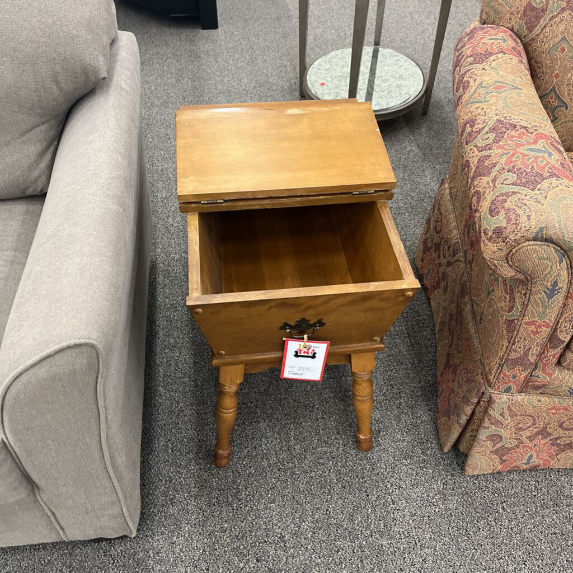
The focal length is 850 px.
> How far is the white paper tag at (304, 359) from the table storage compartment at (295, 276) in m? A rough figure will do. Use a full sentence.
The white paper tag at (304, 359) and the table storage compartment at (295, 276) are 0.2 m apart.
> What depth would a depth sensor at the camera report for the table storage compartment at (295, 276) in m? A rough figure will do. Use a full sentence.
The depth of the table storage compartment at (295, 276) is 1.7 m.
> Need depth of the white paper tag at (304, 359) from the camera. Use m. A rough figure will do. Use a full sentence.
The range from the camera to the white paper tag at (304, 359) is 1.6 m.
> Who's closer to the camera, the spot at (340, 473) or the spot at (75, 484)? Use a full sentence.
Of the spot at (75, 484) and the spot at (340, 473), the one nearer the lens is the spot at (75, 484).
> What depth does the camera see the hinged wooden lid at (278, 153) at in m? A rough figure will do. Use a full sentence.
The estimated depth of the hinged wooden lid at (278, 153) from the camera is 1.6 m.
